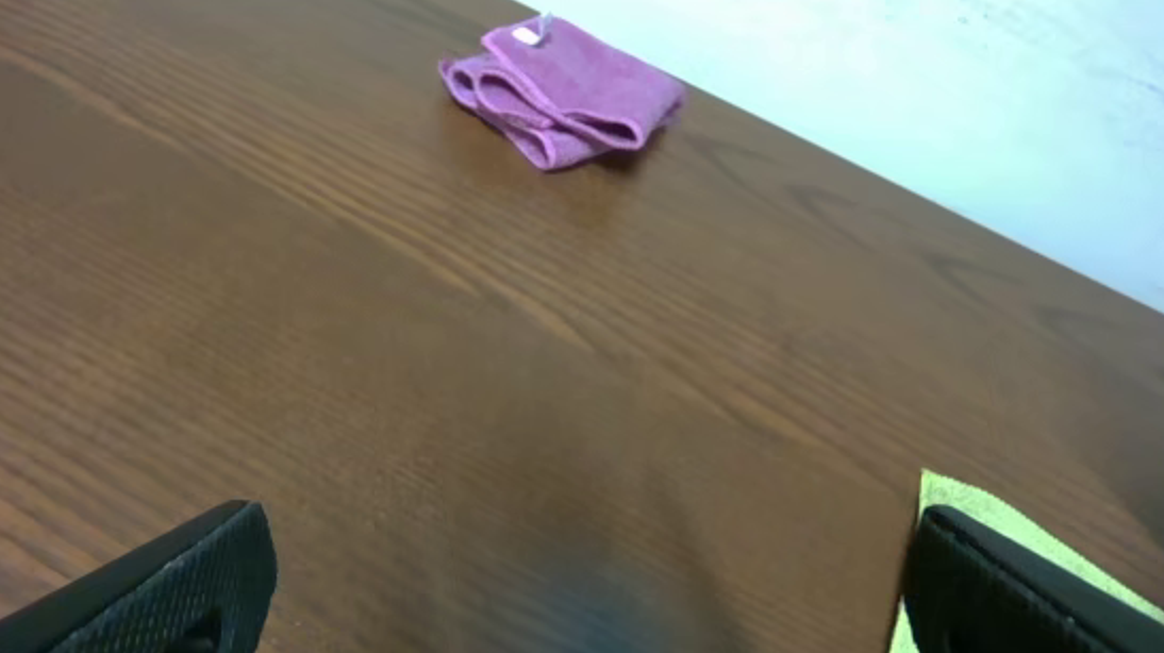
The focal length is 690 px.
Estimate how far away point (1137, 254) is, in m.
0.581
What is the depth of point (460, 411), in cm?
28.1
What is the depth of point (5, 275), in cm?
25.7
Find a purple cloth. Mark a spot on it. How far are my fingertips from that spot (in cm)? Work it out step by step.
Where the fingertips would meet: at (576, 541), depth ≈ 9.5 cm
Purple cloth: at (575, 101), depth ≈ 42.8 cm
Ahead = object depth - fingertip depth = 42.8 - 9.5 = 33.3 cm
Right of the fingertips ≈ -0.4 cm
Down from the fingertips ≈ -15.5 cm
Straight-line distance = √(ahead² + right² + down²) = √(33.3² + (-0.4)² + (-15.5)²) = 36.7 cm
